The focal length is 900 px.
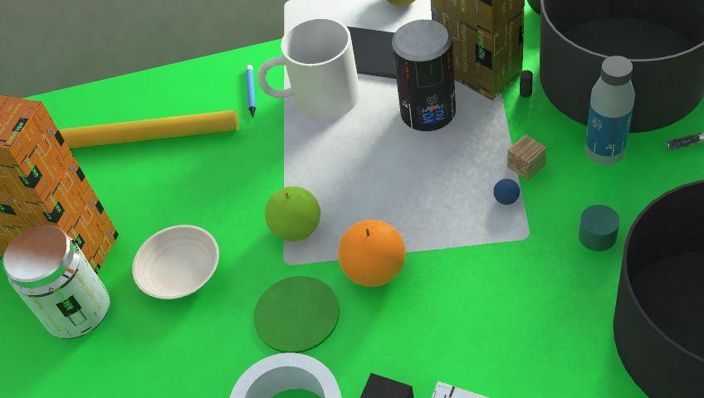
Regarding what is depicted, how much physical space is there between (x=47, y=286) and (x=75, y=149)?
0.953ft

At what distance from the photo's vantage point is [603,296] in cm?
89.4

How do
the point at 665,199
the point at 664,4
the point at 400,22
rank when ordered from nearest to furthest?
the point at 665,199 < the point at 664,4 < the point at 400,22

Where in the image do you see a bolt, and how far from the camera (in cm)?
(684, 141), 98.2 cm

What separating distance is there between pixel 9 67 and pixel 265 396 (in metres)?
0.938

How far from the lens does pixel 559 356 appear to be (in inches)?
33.86

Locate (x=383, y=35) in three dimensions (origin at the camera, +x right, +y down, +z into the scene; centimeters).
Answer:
(4.1, -21.2, 115.6)

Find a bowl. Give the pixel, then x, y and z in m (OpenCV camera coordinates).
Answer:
(176,262), at (-0.192, 0.070, 0.982)

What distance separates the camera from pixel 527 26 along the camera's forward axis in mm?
1144

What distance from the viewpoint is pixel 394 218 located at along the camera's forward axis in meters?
0.986

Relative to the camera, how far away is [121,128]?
1091mm

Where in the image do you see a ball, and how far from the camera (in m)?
(506, 191), 0.957 m

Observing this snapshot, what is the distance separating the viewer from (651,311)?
873mm

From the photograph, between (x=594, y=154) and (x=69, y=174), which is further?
(x=594, y=154)

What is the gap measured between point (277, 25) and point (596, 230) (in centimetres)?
84.0

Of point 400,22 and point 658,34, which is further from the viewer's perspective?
point 400,22

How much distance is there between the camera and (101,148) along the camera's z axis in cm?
110.9

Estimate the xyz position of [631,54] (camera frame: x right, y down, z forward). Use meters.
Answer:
(0.338, -0.176, 1.086)

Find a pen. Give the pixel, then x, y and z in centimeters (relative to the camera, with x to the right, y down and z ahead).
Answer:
(251, 89), at (-12.7, -13.7, 112.5)

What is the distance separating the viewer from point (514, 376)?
854 mm

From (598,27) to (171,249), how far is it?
1.935 ft
